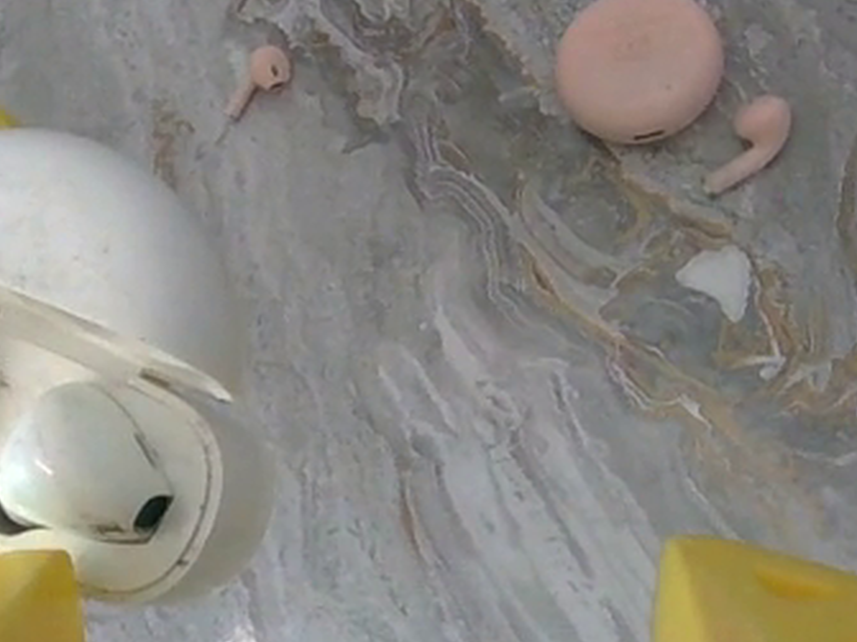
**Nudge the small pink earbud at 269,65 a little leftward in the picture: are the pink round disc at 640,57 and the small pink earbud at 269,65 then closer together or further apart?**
further apart

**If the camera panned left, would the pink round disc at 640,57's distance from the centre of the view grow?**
yes

